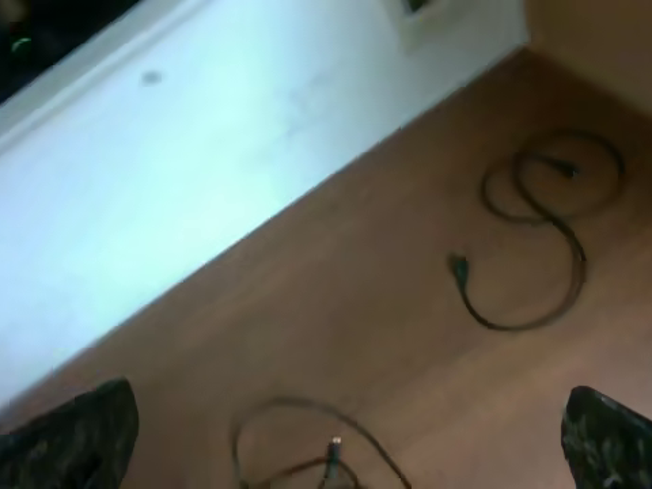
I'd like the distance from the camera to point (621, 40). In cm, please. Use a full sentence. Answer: The camera sees point (621, 40) at a depth of 61cm.
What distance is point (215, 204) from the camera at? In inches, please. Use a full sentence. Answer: From the lens, point (215, 204) is about 31in away.
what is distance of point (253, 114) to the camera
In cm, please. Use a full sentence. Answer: From the viewpoint of this photo, point (253, 114) is 70cm away.
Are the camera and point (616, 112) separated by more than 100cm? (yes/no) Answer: no
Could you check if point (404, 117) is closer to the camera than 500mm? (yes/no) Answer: no
